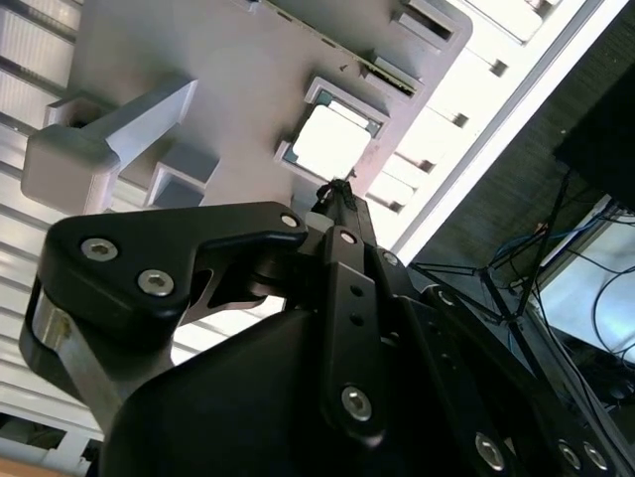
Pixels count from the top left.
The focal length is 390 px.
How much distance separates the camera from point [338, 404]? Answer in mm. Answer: 64 millimetres, roughly.
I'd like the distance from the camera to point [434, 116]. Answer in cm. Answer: It's 27.4 centimetres away.
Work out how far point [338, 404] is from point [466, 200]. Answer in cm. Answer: Somewhere around 128.2 centimetres.
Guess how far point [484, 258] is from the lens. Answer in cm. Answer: Maybe 137.0 centimetres.
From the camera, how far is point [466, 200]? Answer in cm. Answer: Maybe 124.6 centimetres.
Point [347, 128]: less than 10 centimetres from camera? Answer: No
